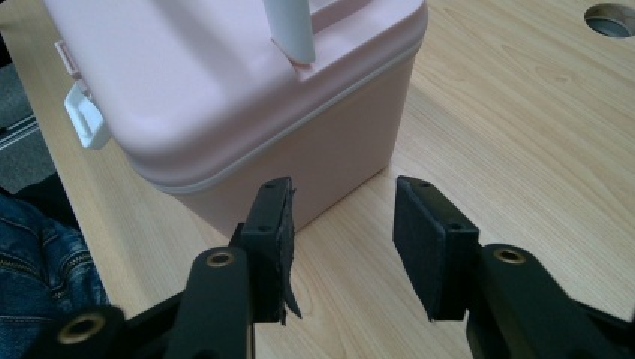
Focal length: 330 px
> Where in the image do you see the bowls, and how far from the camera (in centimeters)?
I can't spot any bowls.
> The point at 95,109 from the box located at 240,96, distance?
12.8 centimeters
